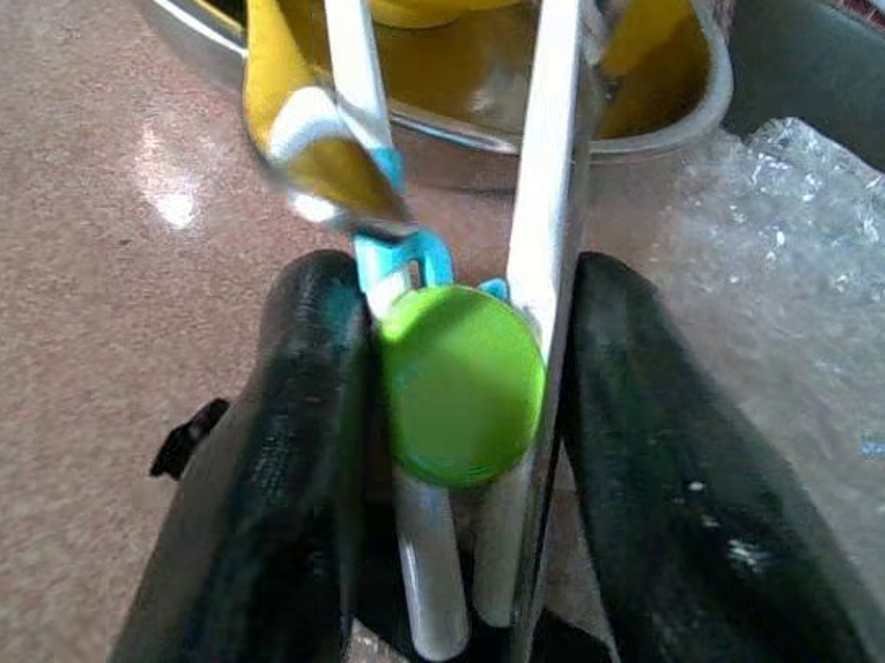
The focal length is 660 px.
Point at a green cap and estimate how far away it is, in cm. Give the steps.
Pixel: (457, 385)
Edges: (457, 285), (470, 486)
Size in pixels = √((470 - 457)² + (486 - 285)²) = 201 px
True size ≈ 2.4 cm
Depth = focal length × true size / size in pixels = 660 × 2.4 / 201 = 7.9 cm
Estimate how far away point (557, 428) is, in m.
0.08
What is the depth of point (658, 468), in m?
0.06
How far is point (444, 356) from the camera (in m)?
0.08
